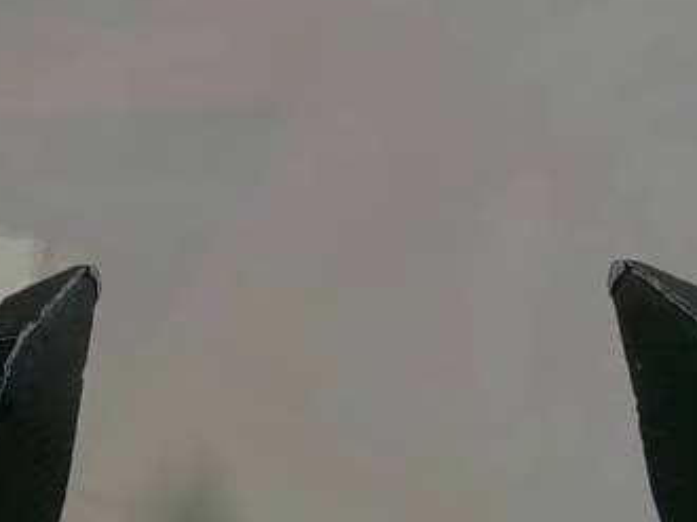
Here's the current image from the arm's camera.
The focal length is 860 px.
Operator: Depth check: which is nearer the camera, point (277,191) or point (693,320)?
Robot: Point (693,320).
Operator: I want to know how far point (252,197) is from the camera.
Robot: About 0.382 m.
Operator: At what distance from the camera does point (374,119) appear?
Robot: About 0.431 m.
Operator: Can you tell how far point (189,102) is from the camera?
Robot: About 0.410 m.
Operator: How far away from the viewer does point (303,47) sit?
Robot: About 0.453 m.
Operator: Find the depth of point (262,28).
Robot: About 0.456 m.
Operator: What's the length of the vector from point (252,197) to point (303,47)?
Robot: About 0.114 m.
